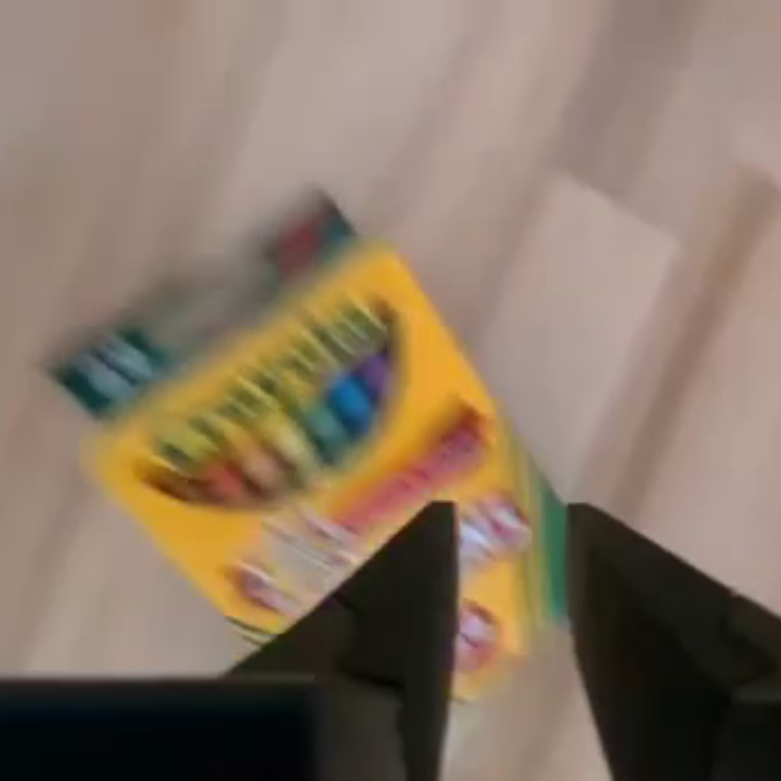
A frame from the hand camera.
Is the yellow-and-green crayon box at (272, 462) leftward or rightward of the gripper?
Looks like left.
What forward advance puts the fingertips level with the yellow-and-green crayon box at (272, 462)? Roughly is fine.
That'd be 4 cm.
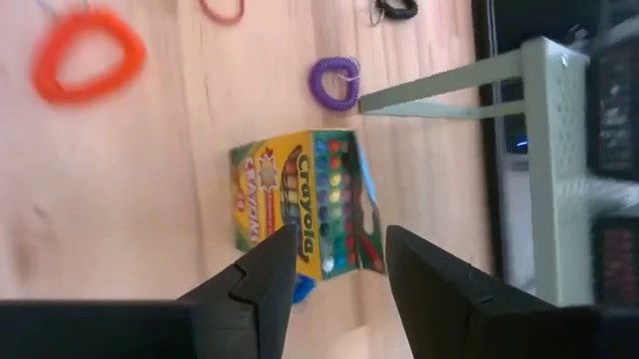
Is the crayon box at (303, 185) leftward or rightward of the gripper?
Looks like left.
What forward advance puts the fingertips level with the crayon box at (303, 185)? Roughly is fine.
That'd be 5 cm.
